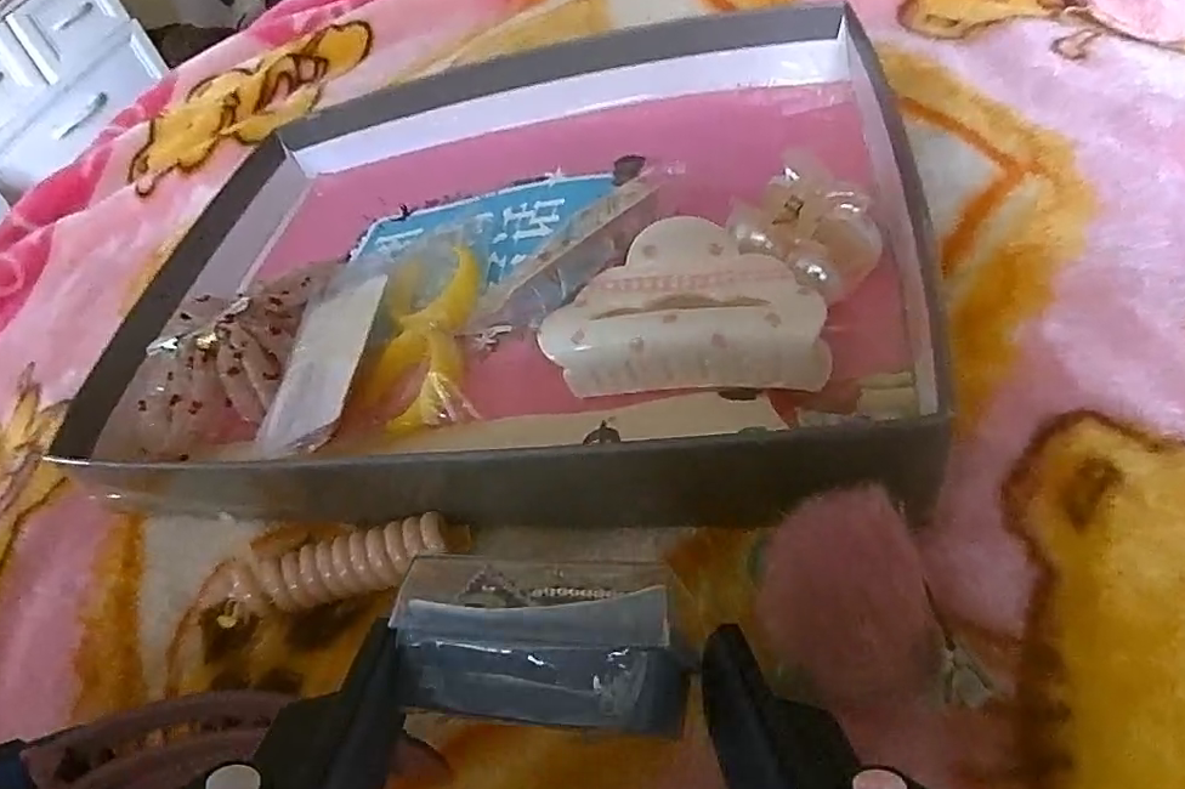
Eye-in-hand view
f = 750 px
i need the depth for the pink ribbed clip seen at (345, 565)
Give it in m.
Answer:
I'd say 0.196 meters.
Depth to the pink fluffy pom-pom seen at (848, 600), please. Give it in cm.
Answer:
Roughly 13.2 centimeters from the viewpoint.
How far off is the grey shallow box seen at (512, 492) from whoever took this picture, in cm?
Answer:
Maybe 17.8 centimeters.
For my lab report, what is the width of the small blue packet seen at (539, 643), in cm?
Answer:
Close to 2.5 centimeters.
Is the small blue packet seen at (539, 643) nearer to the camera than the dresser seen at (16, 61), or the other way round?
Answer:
The small blue packet sits closer.
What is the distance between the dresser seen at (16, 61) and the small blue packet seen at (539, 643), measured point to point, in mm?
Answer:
Looks like 1586 millimeters.
